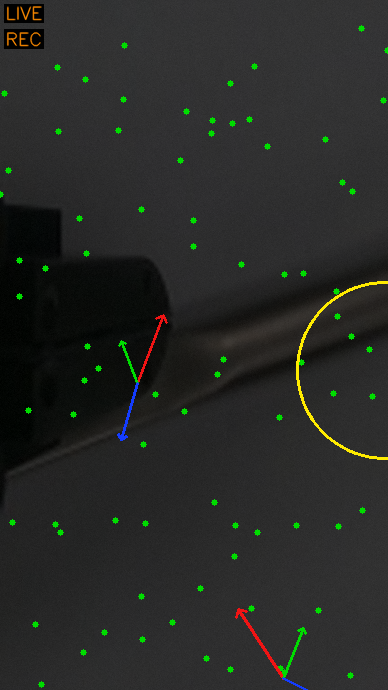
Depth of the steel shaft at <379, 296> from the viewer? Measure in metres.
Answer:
Around 0.126 metres
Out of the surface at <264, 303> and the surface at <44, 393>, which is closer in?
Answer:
The surface at <44, 393>
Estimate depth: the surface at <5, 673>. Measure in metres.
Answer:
Around 0.115 metres
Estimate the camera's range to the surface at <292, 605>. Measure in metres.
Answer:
Around 0.129 metres
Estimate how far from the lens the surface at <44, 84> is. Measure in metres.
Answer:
Around 0.106 metres
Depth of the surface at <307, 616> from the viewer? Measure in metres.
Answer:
Around 0.130 metres
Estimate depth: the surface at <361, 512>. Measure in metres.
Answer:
Around 0.131 metres
